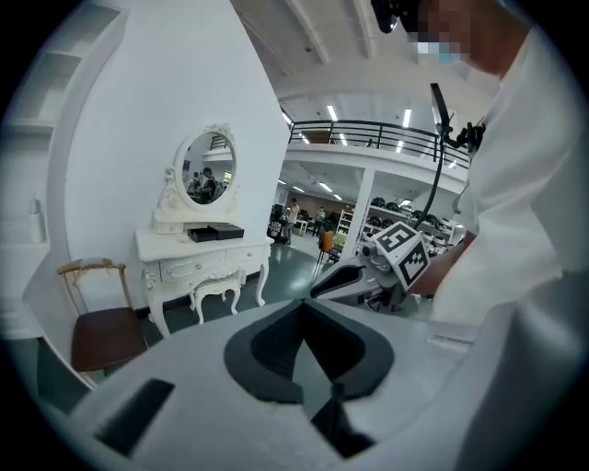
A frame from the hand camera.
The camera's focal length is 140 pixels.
Question: the point at (x=201, y=279) further from lens than the point at (x=211, y=185)
A. No B. Yes
Answer: A

Question: the point at (x=392, y=155) further from lens than the point at (x=248, y=207)
A. Yes B. No
Answer: A

Question: the point at (x=200, y=262) further from lens than the point at (x=303, y=198)
A. No B. Yes
Answer: A

Question: depth from camera for the point at (x=216, y=304)
A. 2330 mm B. 4659 mm C. 1165 mm
Answer: C

Question: Tell me how far it is between the point at (x=200, y=262) and the point at (x=248, y=207).
A. 902 mm B. 510 mm
Answer: A

